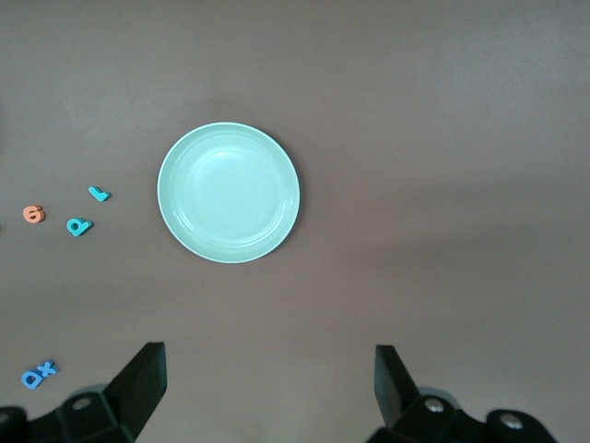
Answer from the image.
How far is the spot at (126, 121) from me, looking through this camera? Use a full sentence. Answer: The range from the camera to the spot at (126, 121) is 500 mm.
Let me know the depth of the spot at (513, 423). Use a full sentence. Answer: The camera is separated from the spot at (513, 423) by 94 mm.
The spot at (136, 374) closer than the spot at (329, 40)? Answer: yep
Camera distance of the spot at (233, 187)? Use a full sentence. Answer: The distance between the lens and the spot at (233, 187) is 518 mm.
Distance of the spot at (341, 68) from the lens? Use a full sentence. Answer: Relative to the camera, the spot at (341, 68) sits at a depth of 482 mm.
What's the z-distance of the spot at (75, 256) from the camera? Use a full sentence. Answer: The distance between the camera and the spot at (75, 256) comes out to 548 mm.
